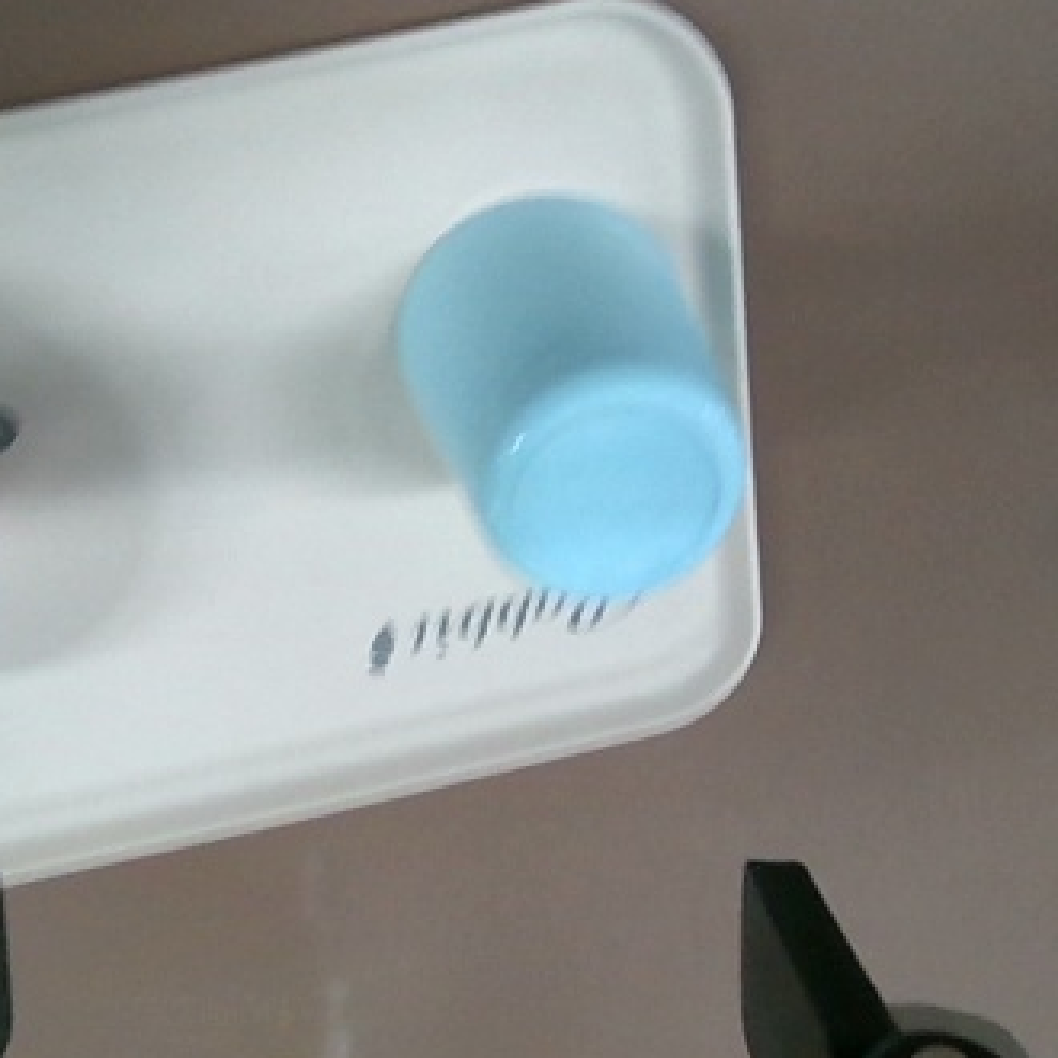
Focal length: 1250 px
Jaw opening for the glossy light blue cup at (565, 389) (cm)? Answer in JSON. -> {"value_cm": 6.1}
